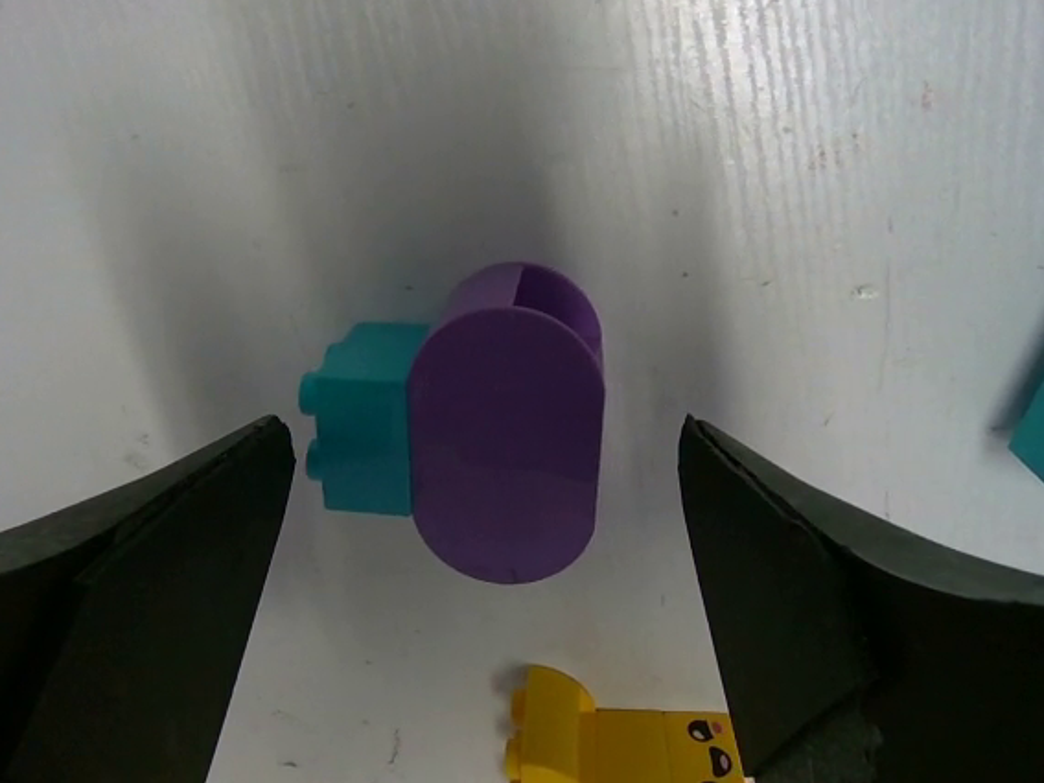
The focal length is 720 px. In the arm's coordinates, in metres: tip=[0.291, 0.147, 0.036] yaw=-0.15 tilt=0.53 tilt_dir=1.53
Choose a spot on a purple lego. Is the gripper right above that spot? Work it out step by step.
Purple lego: pixel (507, 374)
Going straight down, the gripper lands at: (483, 433)
Offset right in the picture ≈ 0.006 m
Offset up in the picture ≈ 0.016 m
Picture right, in the arm's axes = (cos(yaw), sin(yaw)) = (cos(-0.15), sin(-0.15)) = (0.989, -0.149)
Picture up, in the arm's axes = (-sin(yaw), cos(yaw)) = (0.149, 0.989)
Move = offset right · picture right + offset up · picture up = 0.006 · (0.989, -0.149) + 0.016 · (0.149, 0.989) = (0.008, 0.015) m
New position = tip + move = (0.291, 0.147) + (0.008, 0.015) = (0.299, 0.162) m
Distance to move = √(0.008² + 0.015²) = 0.017 m
Lined up (within 0.02 m)? 0.017 < 0.02, so yes
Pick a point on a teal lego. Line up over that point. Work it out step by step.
Teal lego: pixel (356, 397)
Going straight down, the gripper lands at: (483, 433)
Offset right in the picture ≈ -0.025 m
Offset up in the picture ≈ 0.009 m
Picture right, in the arm's axes = (cos(yaw), sin(yaw)) = (cos(-0.15), sin(-0.15)) = (0.989, -0.149)
Picture up, in the arm's axes = (-sin(yaw), cos(yaw)) = (0.149, 0.989)
Move = offset right · picture right + offset up · picture up = -0.025 · (0.989, -0.149) + 0.009 · (0.149, 0.989) = (-0.023, 0.013) m
New position = tip + move = (0.291, 0.147) + (-0.023, 0.013) = (0.268, 0.160) m
Distance to move = √((-0.023)² + 0.013²) = 0.026 m
Lined up already (within 0.02 m)? 0.026 ≥ 0.02, so no
